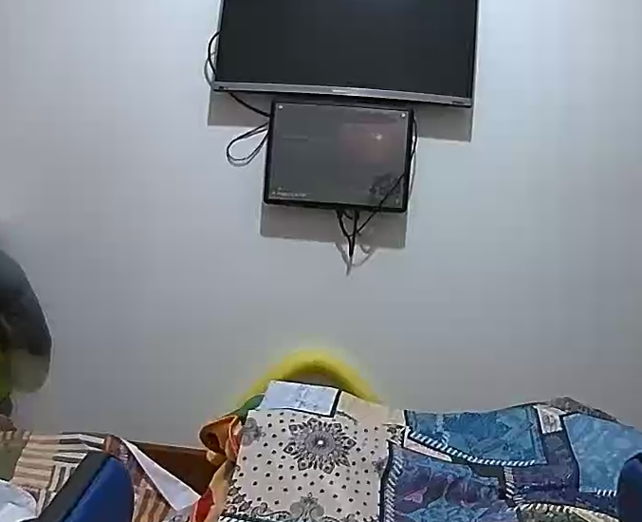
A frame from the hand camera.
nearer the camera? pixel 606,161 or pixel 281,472 Pixel 281,472 is closer to the camera.
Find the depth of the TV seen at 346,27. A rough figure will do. 1.6 m from the camera.
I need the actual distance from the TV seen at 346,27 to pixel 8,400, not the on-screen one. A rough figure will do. Straight line: 1.6 m.
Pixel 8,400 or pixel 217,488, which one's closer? Pretty sure it's pixel 217,488.
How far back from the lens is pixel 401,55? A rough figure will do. Roughly 1.6 m.
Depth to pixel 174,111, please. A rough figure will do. The camera is 1.7 m from pixel 174,111.
